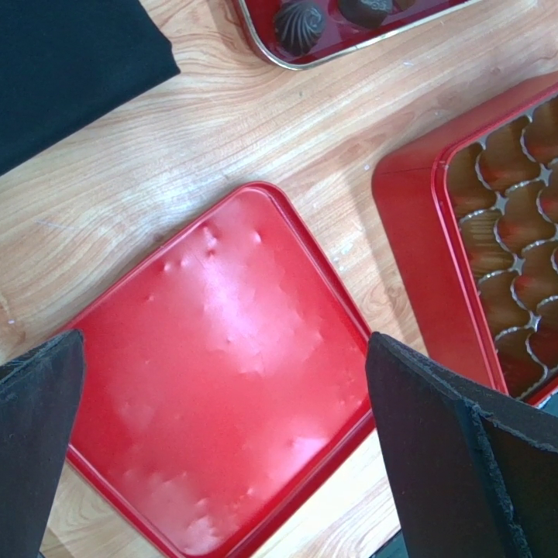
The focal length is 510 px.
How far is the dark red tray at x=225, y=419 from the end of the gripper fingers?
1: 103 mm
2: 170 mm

2

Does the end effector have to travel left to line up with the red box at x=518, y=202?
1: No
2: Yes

1

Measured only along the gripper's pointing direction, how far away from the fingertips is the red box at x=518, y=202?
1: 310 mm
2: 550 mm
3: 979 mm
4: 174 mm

4

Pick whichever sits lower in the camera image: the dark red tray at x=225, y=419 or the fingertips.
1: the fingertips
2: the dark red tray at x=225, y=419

2

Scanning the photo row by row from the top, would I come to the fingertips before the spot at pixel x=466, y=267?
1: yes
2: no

2

